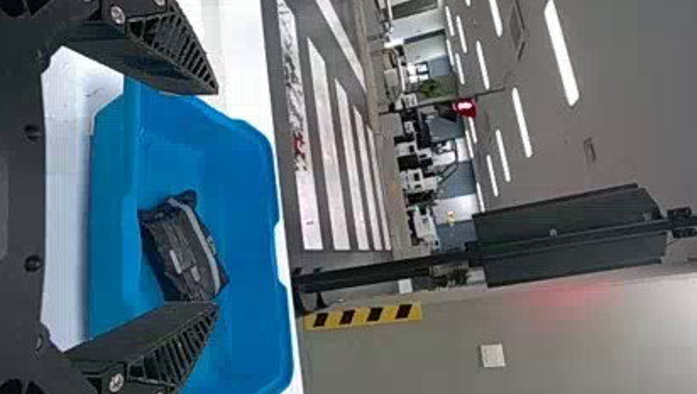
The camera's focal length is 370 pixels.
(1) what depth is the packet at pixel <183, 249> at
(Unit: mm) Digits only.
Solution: 366
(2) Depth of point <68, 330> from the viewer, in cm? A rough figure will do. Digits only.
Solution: 28
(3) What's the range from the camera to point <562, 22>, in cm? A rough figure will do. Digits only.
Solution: 397
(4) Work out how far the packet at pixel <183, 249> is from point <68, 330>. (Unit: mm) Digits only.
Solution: 110
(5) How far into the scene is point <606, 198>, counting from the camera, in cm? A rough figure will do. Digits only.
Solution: 155
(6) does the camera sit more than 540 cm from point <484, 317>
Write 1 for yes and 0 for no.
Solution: 0
